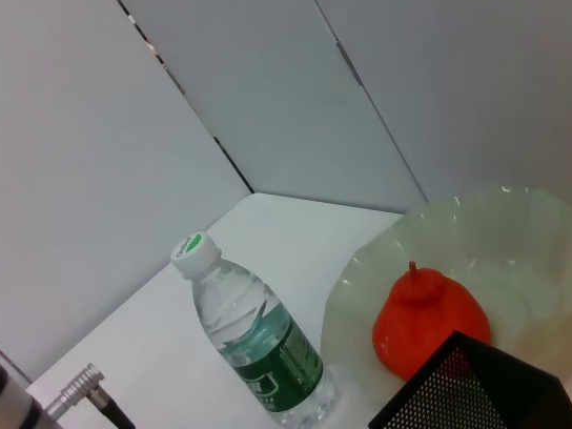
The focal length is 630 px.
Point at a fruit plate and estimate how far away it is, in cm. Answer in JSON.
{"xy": [503, 229], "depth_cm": 53.6}
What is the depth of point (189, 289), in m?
0.825
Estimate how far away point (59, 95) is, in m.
0.839
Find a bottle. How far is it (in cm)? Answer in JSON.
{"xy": [256, 340], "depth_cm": 47.0}
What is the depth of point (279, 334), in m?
0.477
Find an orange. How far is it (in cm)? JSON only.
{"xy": [429, 319], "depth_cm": 45.9}
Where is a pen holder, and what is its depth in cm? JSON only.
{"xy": [482, 387], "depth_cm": 35.8}
